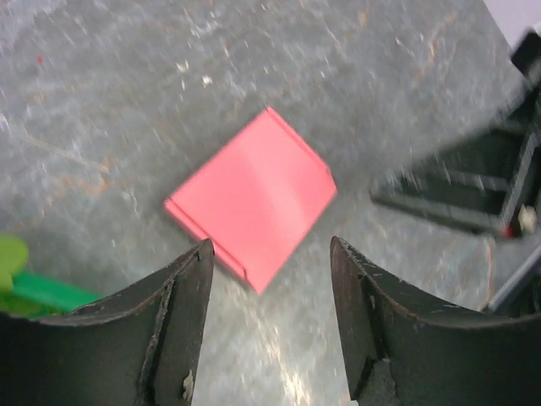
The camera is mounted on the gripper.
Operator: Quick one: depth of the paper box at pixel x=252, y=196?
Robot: ~270 millimeters
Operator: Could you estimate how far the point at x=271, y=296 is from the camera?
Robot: ~284 millimeters
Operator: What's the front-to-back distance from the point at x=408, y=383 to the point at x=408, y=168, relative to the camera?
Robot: ~151 millimeters
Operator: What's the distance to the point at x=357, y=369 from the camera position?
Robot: ~97 millimeters
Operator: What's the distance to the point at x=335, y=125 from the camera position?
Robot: ~353 millimeters
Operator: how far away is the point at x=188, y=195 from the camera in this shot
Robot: ~251 millimeters
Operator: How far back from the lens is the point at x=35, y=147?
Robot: ~243 millimeters
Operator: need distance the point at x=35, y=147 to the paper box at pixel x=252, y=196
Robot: ~166 millimeters
